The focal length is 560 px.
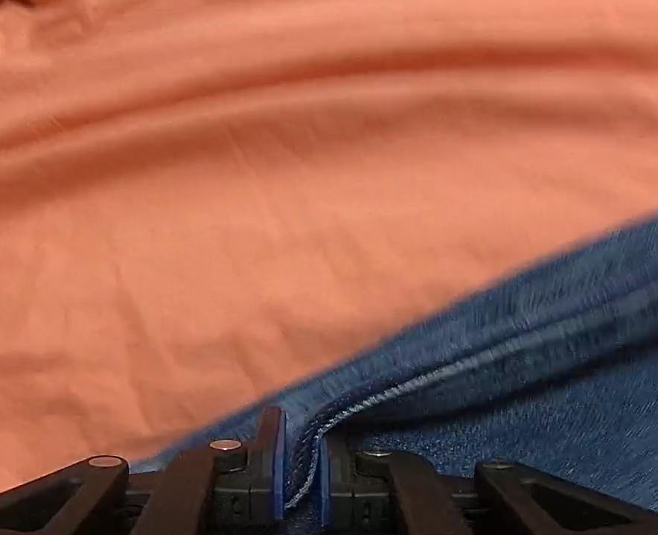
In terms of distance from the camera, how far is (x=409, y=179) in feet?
0.722

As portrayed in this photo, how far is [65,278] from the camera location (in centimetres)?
22.5

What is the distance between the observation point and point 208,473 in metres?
0.090

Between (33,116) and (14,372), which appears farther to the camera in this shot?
(33,116)

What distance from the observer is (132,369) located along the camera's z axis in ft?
0.633

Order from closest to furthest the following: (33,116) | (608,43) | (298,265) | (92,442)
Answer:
1. (92,442)
2. (298,265)
3. (608,43)
4. (33,116)

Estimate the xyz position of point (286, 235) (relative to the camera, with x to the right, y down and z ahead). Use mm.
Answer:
(-16, -12, 217)

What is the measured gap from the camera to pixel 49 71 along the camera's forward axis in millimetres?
368

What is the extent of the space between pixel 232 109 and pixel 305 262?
9.1cm

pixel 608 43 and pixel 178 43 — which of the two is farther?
pixel 178 43

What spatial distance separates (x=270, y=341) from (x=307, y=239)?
0.146 feet

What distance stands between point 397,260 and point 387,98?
0.270ft

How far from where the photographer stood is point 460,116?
23.2 cm

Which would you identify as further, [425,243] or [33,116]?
[33,116]

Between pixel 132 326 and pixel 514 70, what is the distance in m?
0.203

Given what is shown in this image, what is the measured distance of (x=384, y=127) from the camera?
0.779ft

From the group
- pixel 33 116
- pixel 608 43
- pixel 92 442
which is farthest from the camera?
pixel 33 116

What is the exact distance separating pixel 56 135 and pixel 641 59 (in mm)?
312

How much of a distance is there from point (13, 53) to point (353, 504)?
1.668 ft

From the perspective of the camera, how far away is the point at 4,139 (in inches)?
12.13

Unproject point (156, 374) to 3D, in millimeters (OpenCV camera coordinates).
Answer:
(-62, 38, 190)

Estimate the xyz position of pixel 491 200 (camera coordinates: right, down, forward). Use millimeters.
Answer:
(62, -26, 206)

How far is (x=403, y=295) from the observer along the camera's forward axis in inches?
7.53
